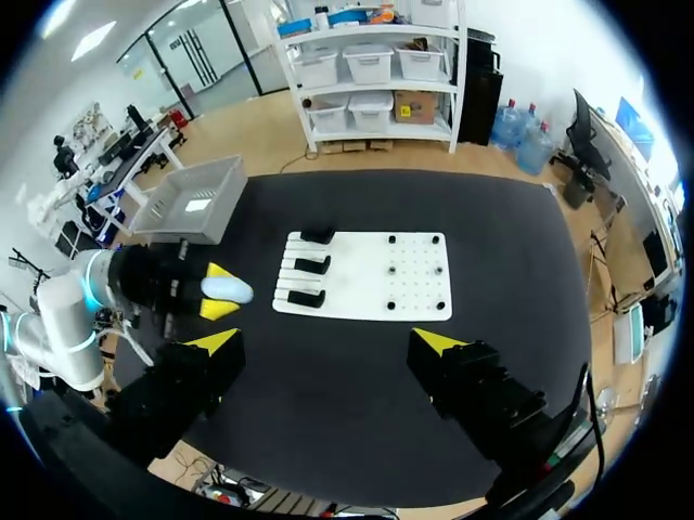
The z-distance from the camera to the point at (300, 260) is 385 millimeters.
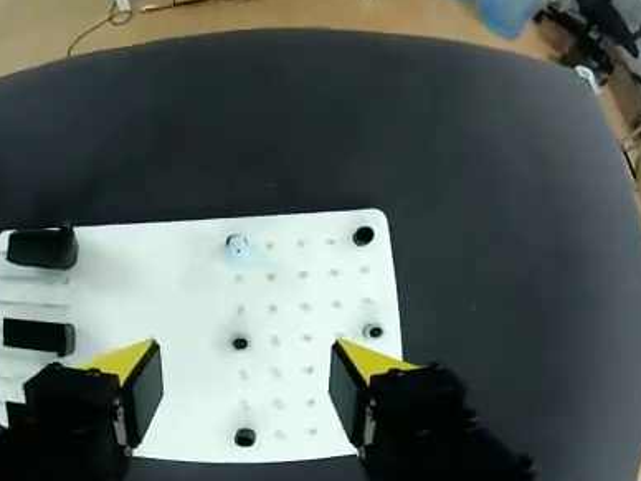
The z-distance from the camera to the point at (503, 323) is 228 millimeters.
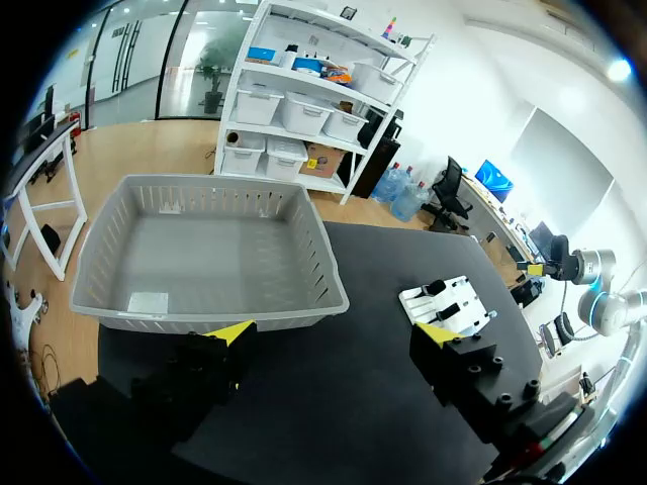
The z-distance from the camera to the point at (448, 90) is 1639 millimeters.
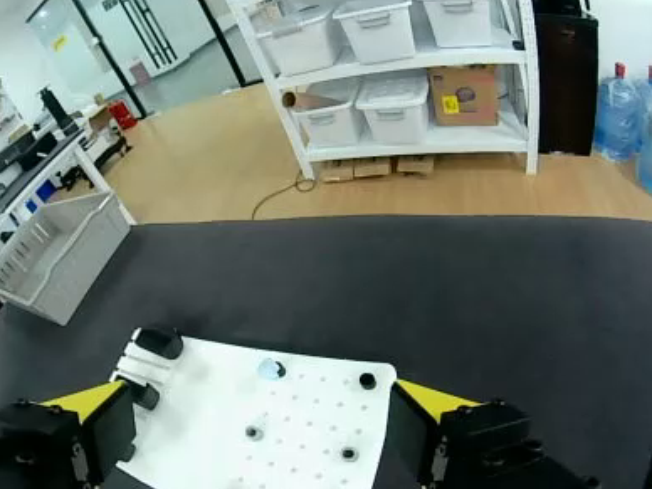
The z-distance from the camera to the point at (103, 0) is 2784 millimeters.
